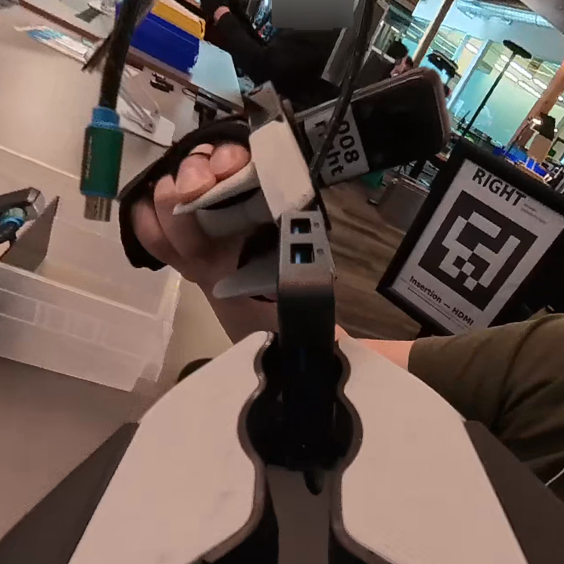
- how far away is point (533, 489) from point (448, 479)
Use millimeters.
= 14
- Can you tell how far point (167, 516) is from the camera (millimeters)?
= 70
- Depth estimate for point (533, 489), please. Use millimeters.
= 72
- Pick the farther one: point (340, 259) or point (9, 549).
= point (340, 259)
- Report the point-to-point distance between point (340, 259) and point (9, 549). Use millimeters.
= 3219
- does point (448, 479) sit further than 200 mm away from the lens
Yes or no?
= No.
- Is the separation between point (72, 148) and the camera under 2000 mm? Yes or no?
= Yes.
